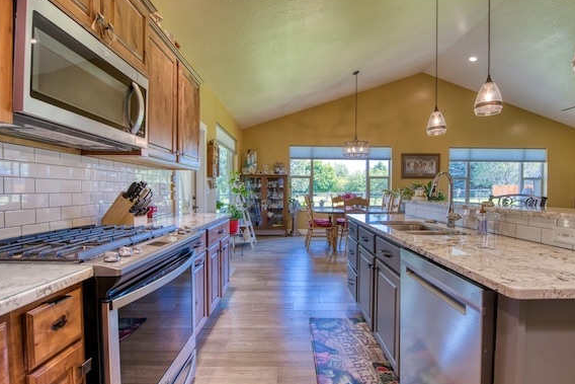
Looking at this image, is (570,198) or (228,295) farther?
(570,198)

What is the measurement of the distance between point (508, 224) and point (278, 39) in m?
2.82

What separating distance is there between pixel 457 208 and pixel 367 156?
488cm

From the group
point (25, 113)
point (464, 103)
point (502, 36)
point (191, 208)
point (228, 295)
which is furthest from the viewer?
point (464, 103)

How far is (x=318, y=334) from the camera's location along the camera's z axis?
7.18 feet

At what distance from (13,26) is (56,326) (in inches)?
36.6

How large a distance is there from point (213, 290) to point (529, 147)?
8.28 metres

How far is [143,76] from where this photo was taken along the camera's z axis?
158 cm

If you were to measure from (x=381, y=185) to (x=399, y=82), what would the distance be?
8.66 ft

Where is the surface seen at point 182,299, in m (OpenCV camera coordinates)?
(-0.59, 0.60, 1.54)

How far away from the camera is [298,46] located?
3330mm

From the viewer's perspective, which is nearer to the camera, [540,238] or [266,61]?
[540,238]

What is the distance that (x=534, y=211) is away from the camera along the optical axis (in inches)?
57.4

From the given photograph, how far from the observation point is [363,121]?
6.69 meters

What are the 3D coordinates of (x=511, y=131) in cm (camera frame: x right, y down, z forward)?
(568, -154, 661)

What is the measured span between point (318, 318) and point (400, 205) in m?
2.69

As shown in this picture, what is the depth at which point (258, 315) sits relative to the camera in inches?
97.6

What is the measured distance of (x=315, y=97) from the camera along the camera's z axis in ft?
19.6

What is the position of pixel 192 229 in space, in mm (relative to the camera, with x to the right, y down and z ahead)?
(-636, 251, 1830)

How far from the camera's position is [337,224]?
201 inches

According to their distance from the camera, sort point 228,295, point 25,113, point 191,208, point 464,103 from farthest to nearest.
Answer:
point 464,103 → point 191,208 → point 228,295 → point 25,113

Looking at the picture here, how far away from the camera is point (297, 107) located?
633 centimetres

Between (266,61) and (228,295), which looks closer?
(228,295)
